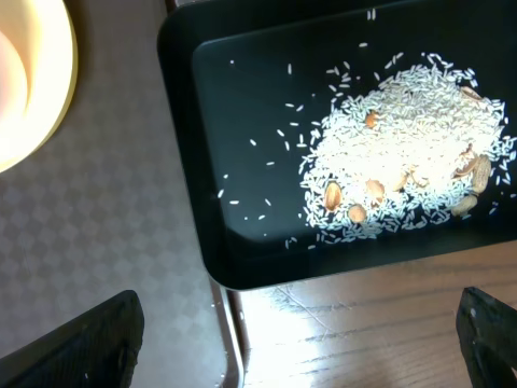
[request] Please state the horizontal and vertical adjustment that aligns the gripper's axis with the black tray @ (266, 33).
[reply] Left 21 millimeters / up 71 millimeters
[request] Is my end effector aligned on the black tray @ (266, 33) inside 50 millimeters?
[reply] No
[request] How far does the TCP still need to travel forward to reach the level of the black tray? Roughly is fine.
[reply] 208 millimeters
